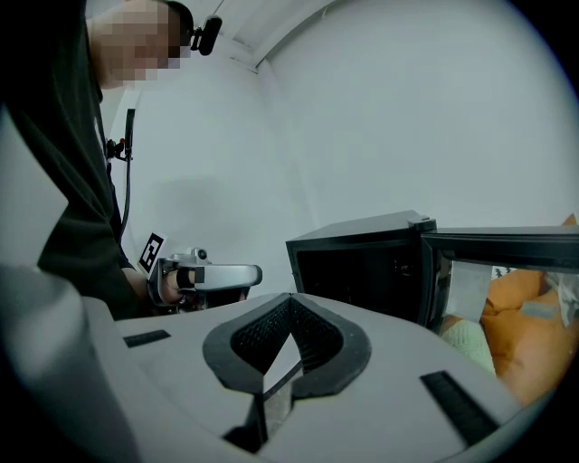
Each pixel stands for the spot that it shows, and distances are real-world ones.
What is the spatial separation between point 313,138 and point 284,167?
0.285 meters

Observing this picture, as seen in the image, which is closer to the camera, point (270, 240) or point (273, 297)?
point (273, 297)

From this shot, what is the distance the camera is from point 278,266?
0.798 m

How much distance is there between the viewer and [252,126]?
808 millimetres

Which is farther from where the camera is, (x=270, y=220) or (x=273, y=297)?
(x=270, y=220)

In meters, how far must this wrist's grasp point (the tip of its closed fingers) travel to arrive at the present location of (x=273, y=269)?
0.699

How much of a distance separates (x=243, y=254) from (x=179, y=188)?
43.8 cm

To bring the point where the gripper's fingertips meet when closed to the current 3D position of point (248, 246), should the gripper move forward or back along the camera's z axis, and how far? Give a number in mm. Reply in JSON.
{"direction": "forward", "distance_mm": 588}

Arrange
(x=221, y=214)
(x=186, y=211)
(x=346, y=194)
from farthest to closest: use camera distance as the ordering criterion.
(x=346, y=194) → (x=221, y=214) → (x=186, y=211)

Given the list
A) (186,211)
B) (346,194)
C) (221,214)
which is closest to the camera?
(186,211)

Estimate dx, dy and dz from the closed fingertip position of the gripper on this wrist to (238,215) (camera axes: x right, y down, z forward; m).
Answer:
(-0.265, -0.121, 0.575)

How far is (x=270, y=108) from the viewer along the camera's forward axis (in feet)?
3.017

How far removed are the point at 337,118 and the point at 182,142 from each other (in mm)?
863

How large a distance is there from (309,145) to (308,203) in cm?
38.2

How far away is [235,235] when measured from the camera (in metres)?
0.658

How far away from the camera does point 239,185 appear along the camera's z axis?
70.3 cm

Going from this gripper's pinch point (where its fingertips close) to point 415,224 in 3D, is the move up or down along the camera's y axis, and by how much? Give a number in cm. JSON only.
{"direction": "up", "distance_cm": 6.0}

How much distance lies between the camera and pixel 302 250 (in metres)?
0.397

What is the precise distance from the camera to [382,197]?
0.619m

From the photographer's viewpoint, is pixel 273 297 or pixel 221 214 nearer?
pixel 273 297

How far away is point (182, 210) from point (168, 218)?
0.223ft

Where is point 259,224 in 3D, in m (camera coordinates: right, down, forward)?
(-0.178, -0.023, 0.755)

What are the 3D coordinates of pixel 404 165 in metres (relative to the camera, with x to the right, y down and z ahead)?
(0.553, -0.306, 0.516)

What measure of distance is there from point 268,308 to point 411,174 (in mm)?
796

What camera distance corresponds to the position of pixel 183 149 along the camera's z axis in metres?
0.509

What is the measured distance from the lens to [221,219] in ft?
2.032

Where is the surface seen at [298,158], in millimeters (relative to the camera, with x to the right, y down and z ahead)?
(49, -478, 870)
